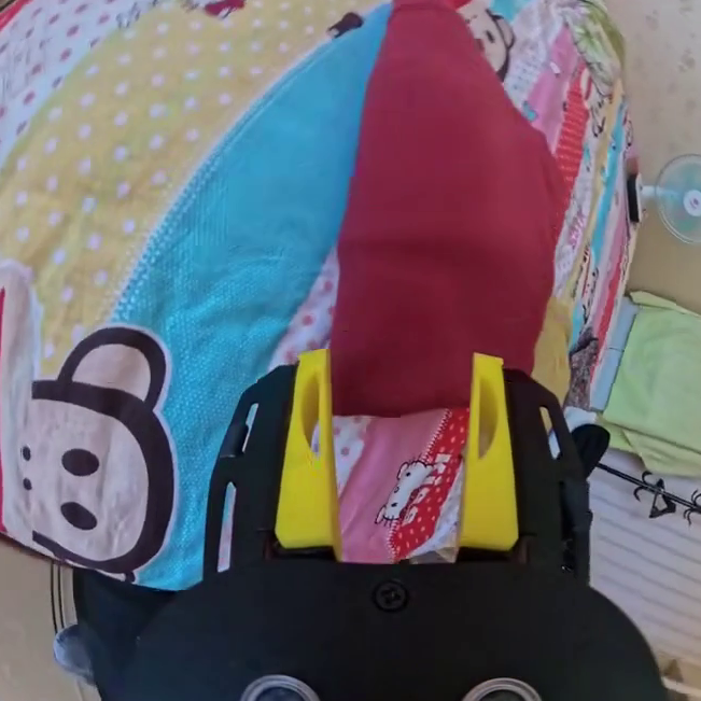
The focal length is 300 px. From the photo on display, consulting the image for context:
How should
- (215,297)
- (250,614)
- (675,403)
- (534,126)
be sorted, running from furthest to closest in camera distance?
(675,403) > (534,126) > (215,297) > (250,614)

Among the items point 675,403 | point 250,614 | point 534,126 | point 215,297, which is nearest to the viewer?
point 250,614

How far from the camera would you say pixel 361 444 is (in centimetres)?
23.6

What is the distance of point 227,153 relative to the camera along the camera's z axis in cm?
14.0

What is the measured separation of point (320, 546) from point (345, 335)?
0.499 feet

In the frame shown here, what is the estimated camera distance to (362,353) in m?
0.210

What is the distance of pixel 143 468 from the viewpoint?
14.2 centimetres

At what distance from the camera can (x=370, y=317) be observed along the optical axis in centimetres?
20.6

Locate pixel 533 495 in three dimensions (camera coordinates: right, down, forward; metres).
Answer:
(0.045, 0.037, 0.062)

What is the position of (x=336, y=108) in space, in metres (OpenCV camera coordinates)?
(-0.016, -0.158, 0.164)

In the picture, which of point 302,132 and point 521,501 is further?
point 302,132

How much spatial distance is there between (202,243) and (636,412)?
75.99 inches

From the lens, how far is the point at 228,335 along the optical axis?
167 mm

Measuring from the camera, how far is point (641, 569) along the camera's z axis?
0.963 metres

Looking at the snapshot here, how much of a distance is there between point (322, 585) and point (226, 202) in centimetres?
17.0

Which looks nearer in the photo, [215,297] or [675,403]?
[215,297]

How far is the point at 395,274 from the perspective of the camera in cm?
20.5

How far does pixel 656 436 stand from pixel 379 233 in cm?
189.4

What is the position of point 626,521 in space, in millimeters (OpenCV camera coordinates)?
(1653, 1077, 1164)

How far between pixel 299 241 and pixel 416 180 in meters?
0.094

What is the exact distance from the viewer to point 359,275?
0.651 feet

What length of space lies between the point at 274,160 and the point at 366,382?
15.6 cm

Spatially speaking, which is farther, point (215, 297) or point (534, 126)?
point (534, 126)
